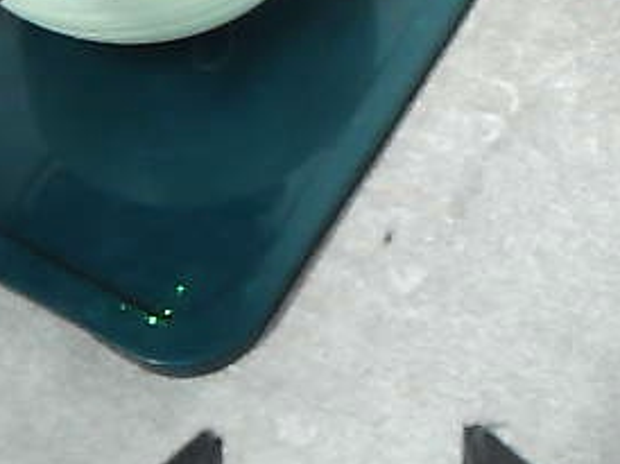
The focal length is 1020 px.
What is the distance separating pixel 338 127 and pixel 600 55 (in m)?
0.082

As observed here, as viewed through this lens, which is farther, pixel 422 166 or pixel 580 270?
pixel 422 166

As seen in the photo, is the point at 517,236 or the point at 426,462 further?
the point at 517,236

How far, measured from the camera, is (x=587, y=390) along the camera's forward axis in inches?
10.22

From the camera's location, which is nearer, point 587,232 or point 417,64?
point 587,232

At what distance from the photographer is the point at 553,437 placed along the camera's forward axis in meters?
0.255

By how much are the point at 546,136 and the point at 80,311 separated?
14.0 centimetres

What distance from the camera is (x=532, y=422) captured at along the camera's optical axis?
25.8 centimetres

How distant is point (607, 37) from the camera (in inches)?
12.06

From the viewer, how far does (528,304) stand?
0.272 meters

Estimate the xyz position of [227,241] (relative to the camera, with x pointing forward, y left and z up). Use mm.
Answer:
(285, 23, -3)

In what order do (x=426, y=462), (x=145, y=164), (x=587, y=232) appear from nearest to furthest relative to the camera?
(x=426, y=462) < (x=587, y=232) < (x=145, y=164)

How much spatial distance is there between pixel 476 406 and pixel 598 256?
5.4 cm

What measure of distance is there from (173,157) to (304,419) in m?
0.088

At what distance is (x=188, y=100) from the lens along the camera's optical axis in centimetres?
30.9

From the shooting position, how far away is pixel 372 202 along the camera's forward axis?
291 millimetres

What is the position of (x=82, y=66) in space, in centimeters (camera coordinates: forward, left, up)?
(31.9, 7.0, 5.1)

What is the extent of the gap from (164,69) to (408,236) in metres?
0.094

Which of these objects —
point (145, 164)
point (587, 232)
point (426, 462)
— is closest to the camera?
point (426, 462)

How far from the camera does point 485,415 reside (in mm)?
260

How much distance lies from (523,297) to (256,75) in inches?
4.14

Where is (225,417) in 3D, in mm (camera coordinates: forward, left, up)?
(267, 22, -48)

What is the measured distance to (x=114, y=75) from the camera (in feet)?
1.037
